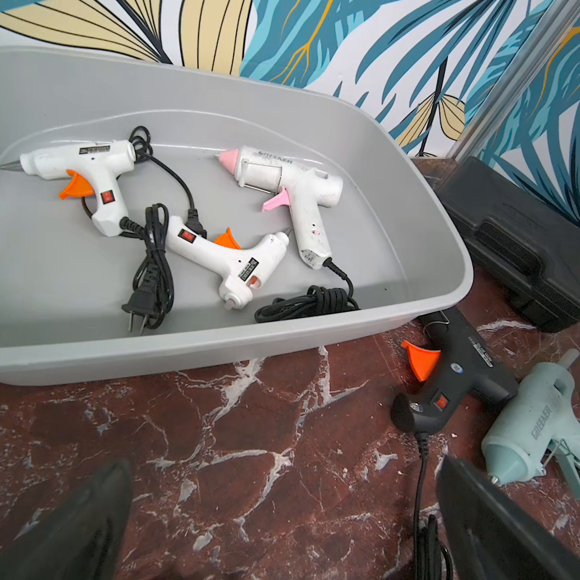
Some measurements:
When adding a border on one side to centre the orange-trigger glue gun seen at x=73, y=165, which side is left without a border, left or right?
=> Right
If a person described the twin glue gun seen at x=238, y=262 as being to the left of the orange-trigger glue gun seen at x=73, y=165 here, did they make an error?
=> Yes
